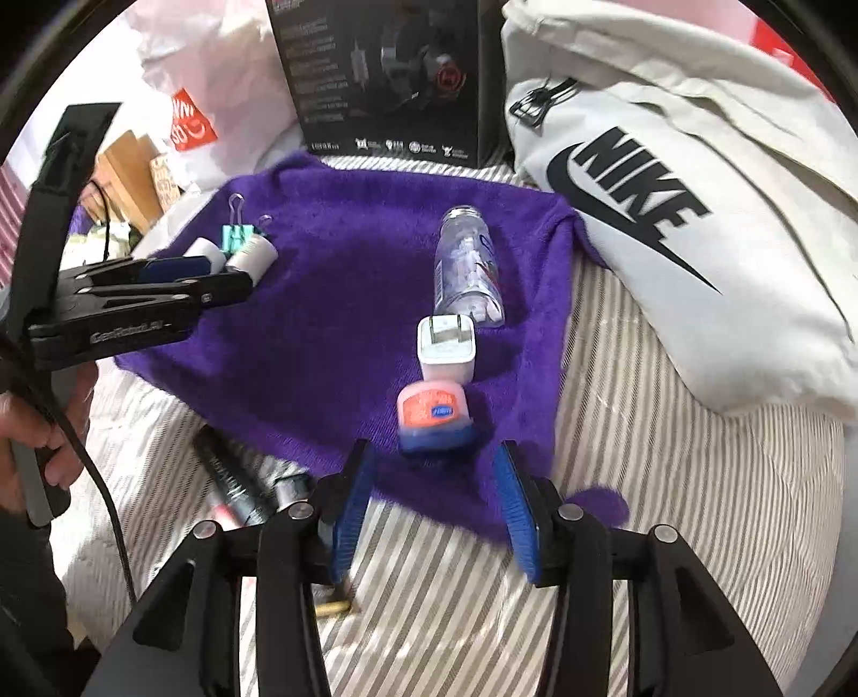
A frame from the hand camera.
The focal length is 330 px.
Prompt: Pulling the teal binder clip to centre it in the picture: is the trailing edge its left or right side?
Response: left

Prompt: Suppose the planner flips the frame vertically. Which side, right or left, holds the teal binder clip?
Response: left

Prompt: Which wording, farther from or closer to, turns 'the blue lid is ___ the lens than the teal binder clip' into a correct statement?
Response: closer to

